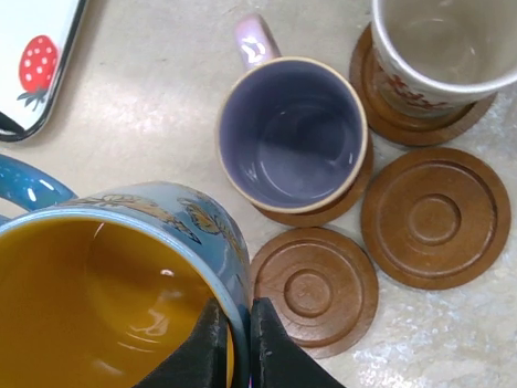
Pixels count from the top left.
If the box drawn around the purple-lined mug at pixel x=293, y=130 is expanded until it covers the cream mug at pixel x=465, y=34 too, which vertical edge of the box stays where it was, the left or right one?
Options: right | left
left
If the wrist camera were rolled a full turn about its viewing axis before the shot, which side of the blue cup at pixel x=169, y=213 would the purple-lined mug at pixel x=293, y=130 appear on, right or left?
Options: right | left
right
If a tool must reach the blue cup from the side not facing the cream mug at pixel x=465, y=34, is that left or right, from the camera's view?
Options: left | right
left
